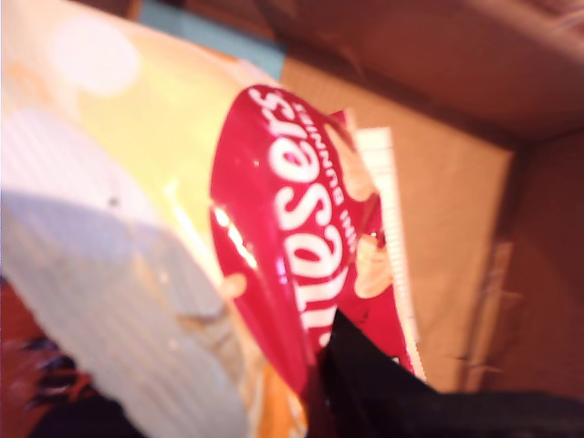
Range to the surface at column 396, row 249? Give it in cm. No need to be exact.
21
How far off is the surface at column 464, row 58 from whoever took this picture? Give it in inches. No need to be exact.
7
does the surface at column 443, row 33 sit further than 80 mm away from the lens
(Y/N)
Y
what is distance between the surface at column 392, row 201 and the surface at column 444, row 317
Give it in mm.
65
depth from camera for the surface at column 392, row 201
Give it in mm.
210
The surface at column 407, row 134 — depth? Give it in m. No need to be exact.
0.22
